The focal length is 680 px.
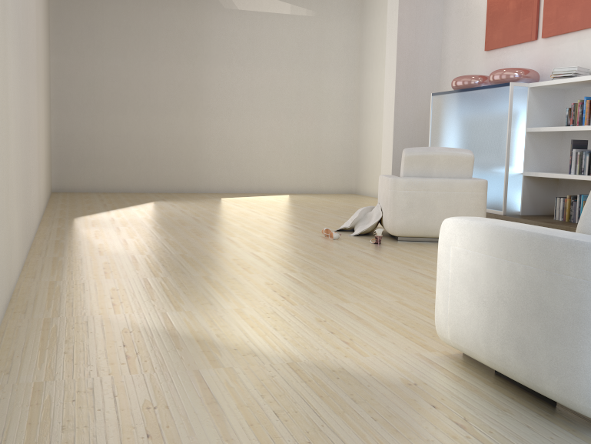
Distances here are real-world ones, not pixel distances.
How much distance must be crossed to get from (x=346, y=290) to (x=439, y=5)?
6912mm

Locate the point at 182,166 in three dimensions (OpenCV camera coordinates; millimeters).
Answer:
(-1957, -959, 11800)

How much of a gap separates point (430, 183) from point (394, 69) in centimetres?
400

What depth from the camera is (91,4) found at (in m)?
11.0

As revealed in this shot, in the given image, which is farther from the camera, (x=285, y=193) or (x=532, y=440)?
(x=285, y=193)

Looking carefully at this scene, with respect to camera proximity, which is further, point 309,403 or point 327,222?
point 327,222

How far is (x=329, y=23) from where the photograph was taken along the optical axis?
40.5ft

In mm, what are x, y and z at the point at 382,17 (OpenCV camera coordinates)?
(1481, -3485, 11633)

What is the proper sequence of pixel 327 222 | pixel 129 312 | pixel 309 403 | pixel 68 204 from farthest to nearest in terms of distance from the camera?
pixel 68 204 → pixel 327 222 → pixel 129 312 → pixel 309 403

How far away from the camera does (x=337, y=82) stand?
12.5 metres

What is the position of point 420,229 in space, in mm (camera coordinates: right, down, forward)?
(1113, 69, 6098)

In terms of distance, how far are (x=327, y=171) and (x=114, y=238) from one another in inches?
282

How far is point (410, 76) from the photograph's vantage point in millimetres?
9652

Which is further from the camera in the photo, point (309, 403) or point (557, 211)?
point (557, 211)

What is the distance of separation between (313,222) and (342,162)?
17.1 feet

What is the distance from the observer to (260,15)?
39.2 feet

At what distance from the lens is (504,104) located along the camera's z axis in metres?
7.24

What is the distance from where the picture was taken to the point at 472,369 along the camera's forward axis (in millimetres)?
2565

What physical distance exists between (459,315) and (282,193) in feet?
32.6

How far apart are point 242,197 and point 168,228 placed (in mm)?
4552

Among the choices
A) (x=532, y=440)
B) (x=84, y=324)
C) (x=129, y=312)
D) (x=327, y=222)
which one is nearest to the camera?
(x=532, y=440)

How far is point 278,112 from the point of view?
12224 millimetres

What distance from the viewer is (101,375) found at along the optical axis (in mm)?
2392
